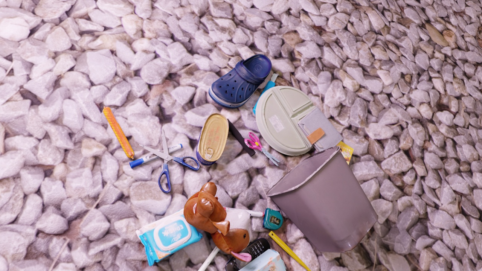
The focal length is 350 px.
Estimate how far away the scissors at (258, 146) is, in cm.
102.4
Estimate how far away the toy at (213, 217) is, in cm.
83.3
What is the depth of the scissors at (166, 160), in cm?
91.0
